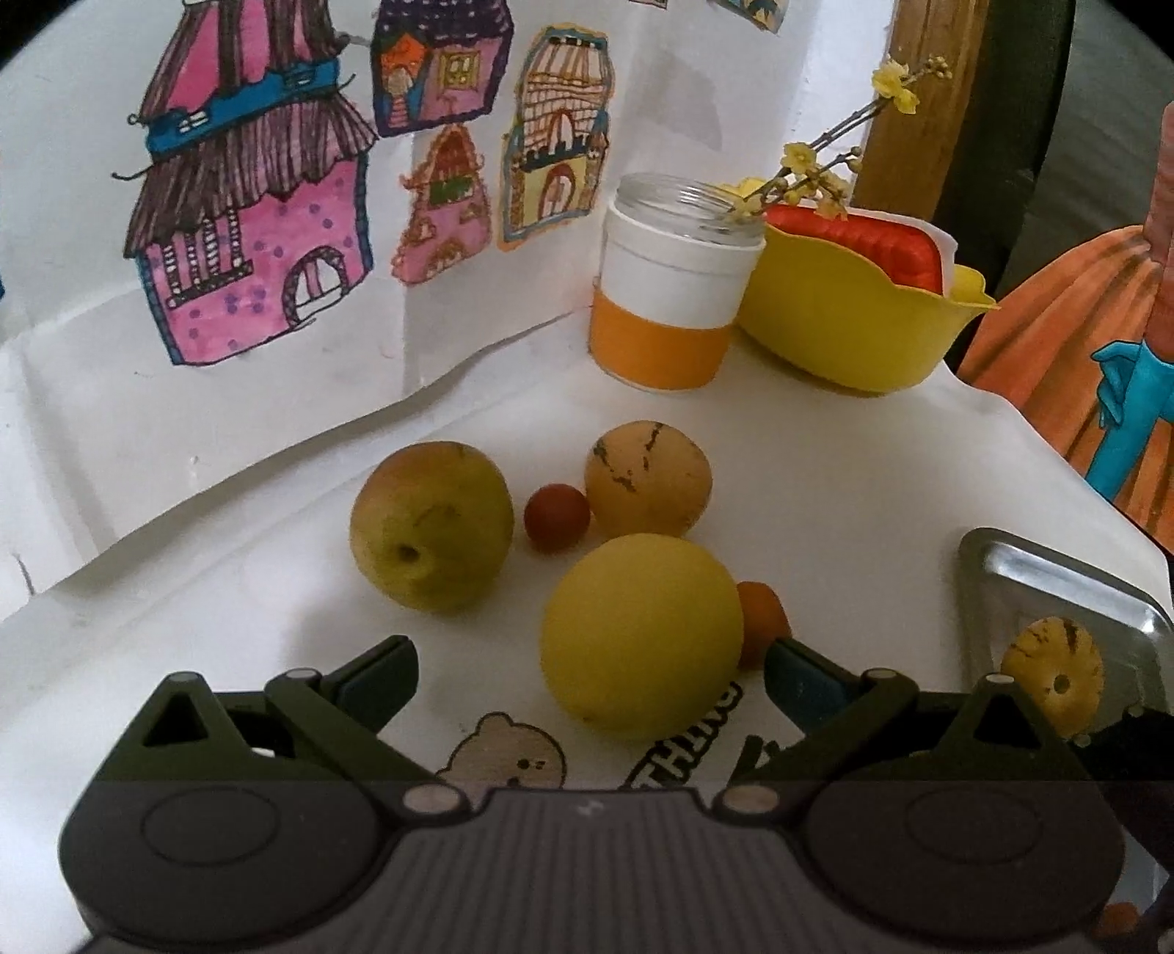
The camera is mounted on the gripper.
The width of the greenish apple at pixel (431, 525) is 4.9 centimeters.
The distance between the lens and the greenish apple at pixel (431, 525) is 14.5 centimeters.
